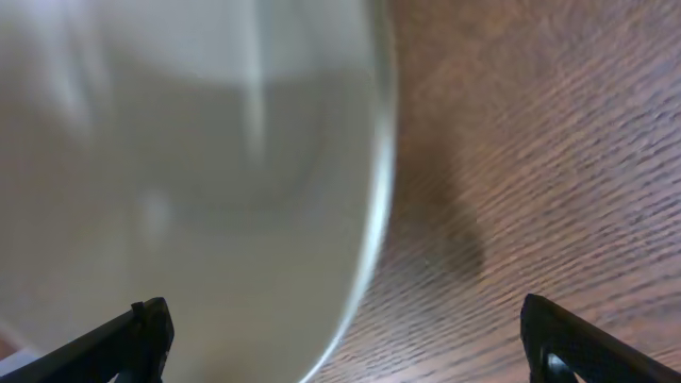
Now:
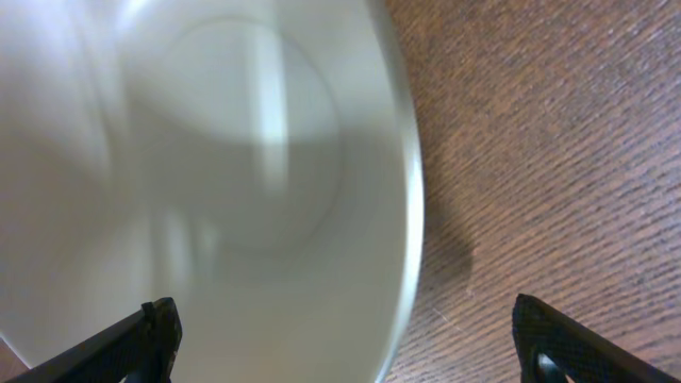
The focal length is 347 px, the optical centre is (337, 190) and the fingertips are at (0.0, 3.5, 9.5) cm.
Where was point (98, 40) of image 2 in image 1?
out of view
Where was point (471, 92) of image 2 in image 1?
[463, 13]
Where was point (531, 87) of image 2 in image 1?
[528, 4]
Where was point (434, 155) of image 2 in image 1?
[420, 91]
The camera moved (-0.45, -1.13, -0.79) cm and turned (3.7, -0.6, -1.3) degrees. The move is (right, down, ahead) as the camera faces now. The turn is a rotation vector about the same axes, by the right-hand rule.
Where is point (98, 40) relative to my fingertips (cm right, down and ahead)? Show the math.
In image 1: out of view, so can't triangulate
Depth by eye ≈ 14.4 cm
Right of the camera ≈ -10.1 cm
Down from the camera ≈ -6.3 cm
From the fingertips = (right, down, depth) - fingertips = (-10.1, -6.3, 14.4) - (0.0, 3.5, 9.5) = (-10.1, -9.8, 4.9) cm
Would the fingertips close on that exact spot? no
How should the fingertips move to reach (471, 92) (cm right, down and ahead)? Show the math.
In image 1: (463, 13)
Lens distortion: small
Without the rotation = (463, 13) rotated by (-3.7, 0.6, 1.3) degrees = (467, 43)
Shift in y = 43 - 92 = -49 px
Pixels from centre = 43 - 190 = -147 px
Depth = (focal length * move down - pixels from centre * move ahead) / shift = (347 * (-1.13) - (-147) * (-0.79)) / (-49) = (-392.11 - 116.13) / (-49) = -508.24 / (-49) = 10.4 cm
Right of the camera = (x - centre x) * depth / focal length = (471 - 337) * 10.4 / 347 = 4.0 cm
Down from the camera = (y - centre y) * depth / focal length = (92 - 190) * 10.4 / 347 = -2.9 cm
From the fingertips = (right, down, depth) - fingertips = (4.0, -2.9, 10.4) - (0.0, 3.5, 9.5) = (4.0, -6.4, 0.9) cm
Would the fingertips close on that exact spot? no
